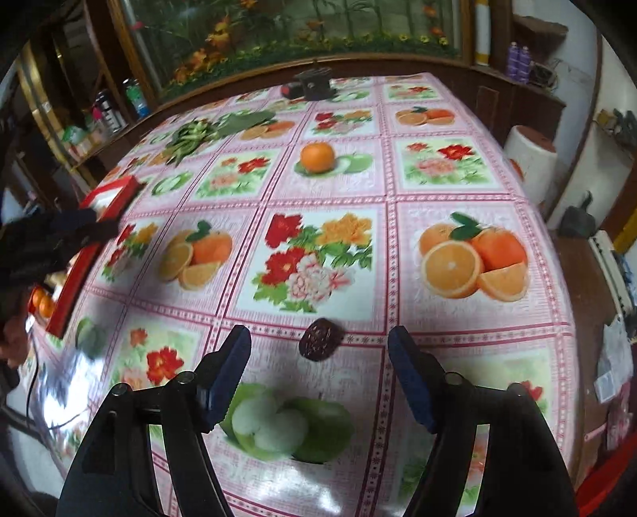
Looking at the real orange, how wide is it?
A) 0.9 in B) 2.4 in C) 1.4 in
C
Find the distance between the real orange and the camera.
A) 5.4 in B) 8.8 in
B
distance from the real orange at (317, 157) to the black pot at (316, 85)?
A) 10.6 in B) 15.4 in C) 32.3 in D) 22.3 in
A
